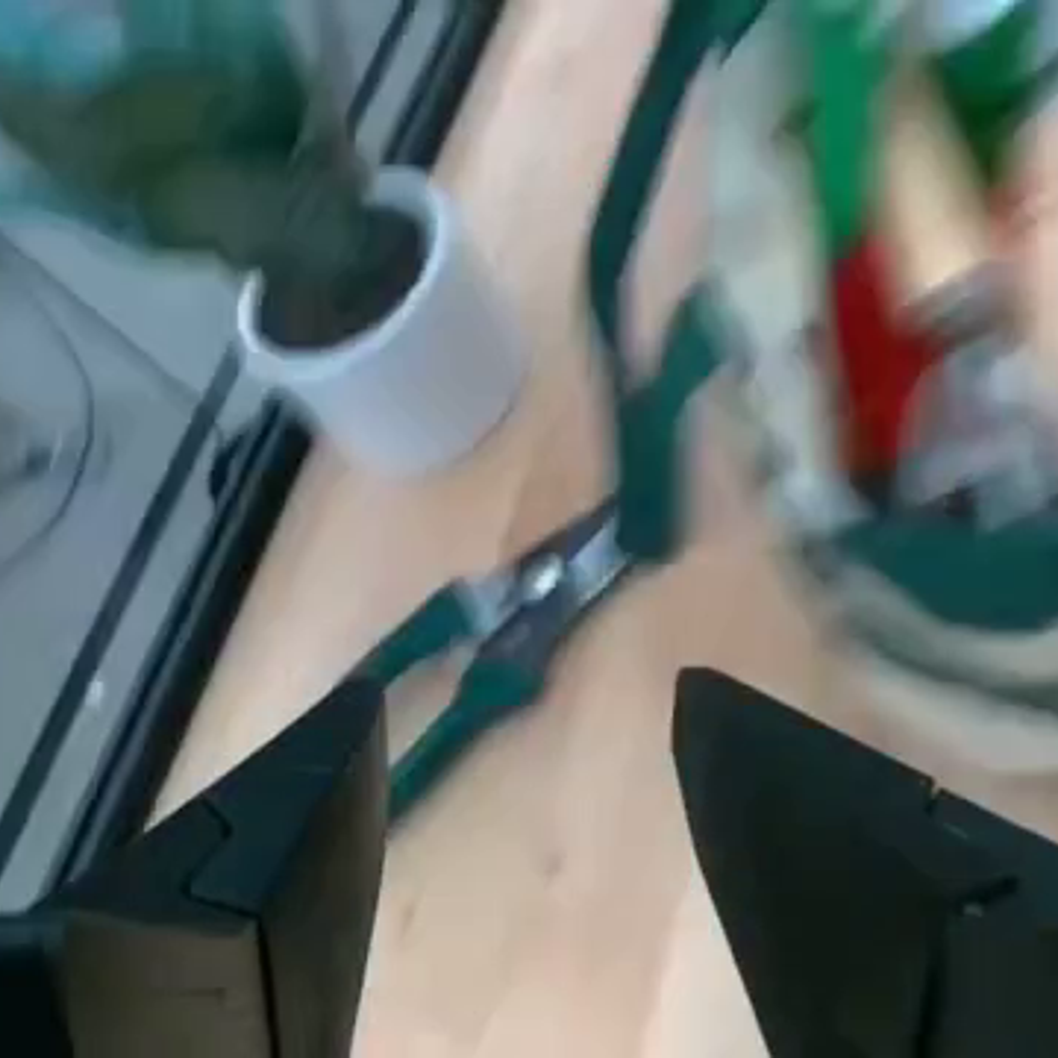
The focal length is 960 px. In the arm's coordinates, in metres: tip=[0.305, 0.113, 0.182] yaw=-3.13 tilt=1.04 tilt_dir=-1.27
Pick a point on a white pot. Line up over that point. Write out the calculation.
White pot: at (404, 392)
Where the gripper would land: (783, 987)
Gap right in the picture ≈ -0.086 m
Gap up in the picture ≈ 0.200 m
Picture right, in the arm's axes = (cos(yaw), sin(yaw)) = (cos(-3.13), sin(-3.13)) = (-1.000, -0.012)
Picture up, in the arm's axes = (-sin(yaw), cos(yaw)) = (0.012, -1.000)
Move = gap right × picture right + gap up × picture up = -0.086 × (-1.000, -0.012) + 0.200 × (0.012, -1.000) = (0.088, -0.199) m
Goal = tip + move = (0.305, 0.113) + (0.088, -0.199) = (0.393, -0.086) m
Length of the move = √(0.088² + (-0.199)²) = 0.218 m
Lined up before the move (within 0.02 m)? 0.218 ≥ 0.02, so no
